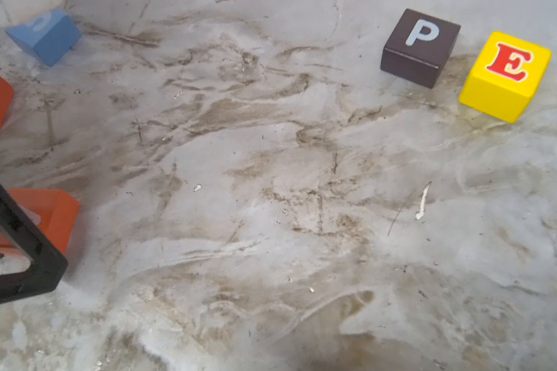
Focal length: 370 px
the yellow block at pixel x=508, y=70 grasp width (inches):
1
